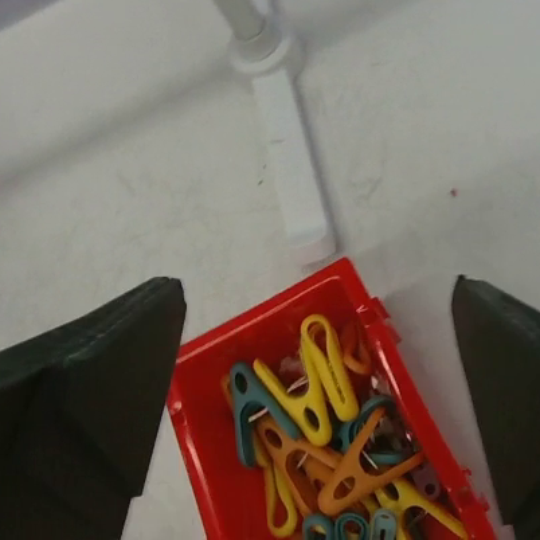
I need the distance from the fingertips to the teal clip at (250, 395). Measure in centimetres. Just the number. Answer: 16.5
